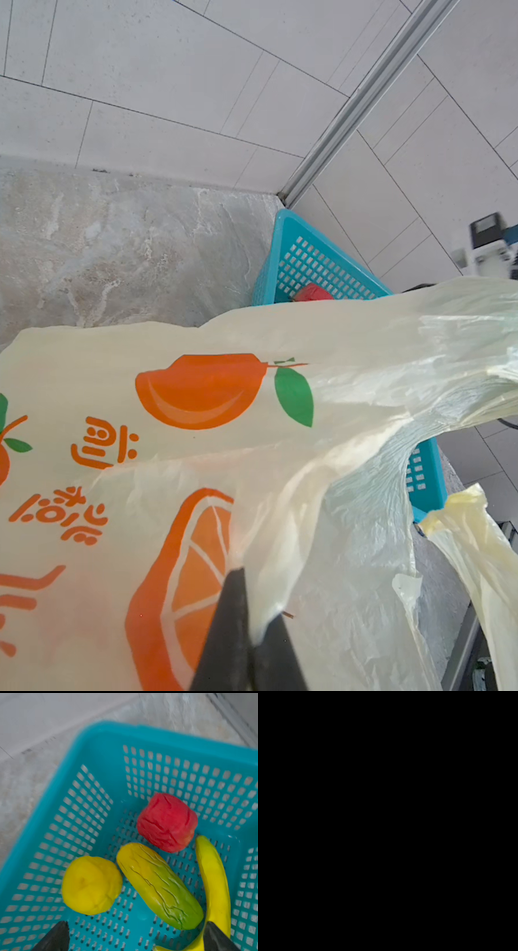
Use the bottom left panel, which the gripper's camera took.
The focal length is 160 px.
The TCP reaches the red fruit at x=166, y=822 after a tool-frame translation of 36 mm right, 14 mm up and 113 mm forward.
